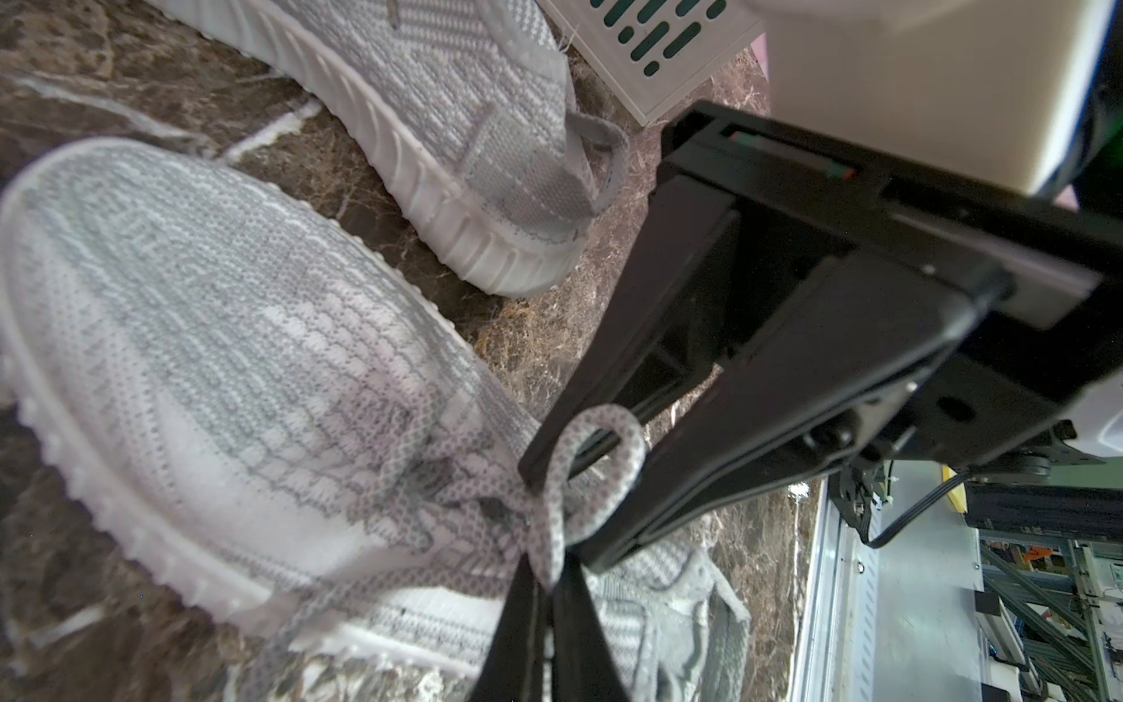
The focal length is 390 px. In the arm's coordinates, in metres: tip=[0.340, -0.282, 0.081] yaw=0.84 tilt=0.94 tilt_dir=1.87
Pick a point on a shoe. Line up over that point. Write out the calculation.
Shoe: pixel (275, 425)
Going straight down, the gripper lands at: (446, 538)
Gap right in the image: about -0.059 m
Gap up in the image: about 0.032 m
Image right, in the arm's axes = (cos(yaw), sin(yaw)) = (cos(0.84), sin(0.84)) = (0.667, 0.745)
Image up, in the arm's axes = (-sin(yaw), cos(yaw)) = (-0.745, 0.667)
Move = gap right * image right + gap up * image up = -0.059 * (0.667, 0.745) + 0.032 * (-0.745, 0.667) = (-0.063, -0.023) m
New position = tip + move = (0.340, -0.282) + (-0.063, -0.023) = (0.277, -0.305) m
Distance to move = sqrt((-0.063)^2 + (-0.023)^2) = 0.067 m
Lined up already (within 0.02 m)? 0.067 >= 0.02, so no
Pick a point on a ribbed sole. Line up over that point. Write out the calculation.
Ribbed sole: pixel (509, 264)
Going straight down, the gripper lands at: (446, 538)
Gap right in the image: about 0.004 m
Gap up in the image: about 0.093 m
Image right, in the arm's axes = (cos(yaw), sin(yaw)) = (cos(0.84), sin(0.84)) = (0.667, 0.745)
Image up, in the arm's axes = (-sin(yaw), cos(yaw)) = (-0.745, 0.667)
Move = gap right * image right + gap up * image up = 0.004 * (0.667, 0.745) + 0.093 * (-0.745, 0.667) = (-0.067, 0.065) m
New position = tip + move = (0.340, -0.282) + (-0.067, 0.065) = (0.273, -0.217) m
Distance to move = sqrt((-0.067)^2 + 0.065^2) = 0.093 m
Lined up already (within 0.02 m)? 0.093 >= 0.02, so no
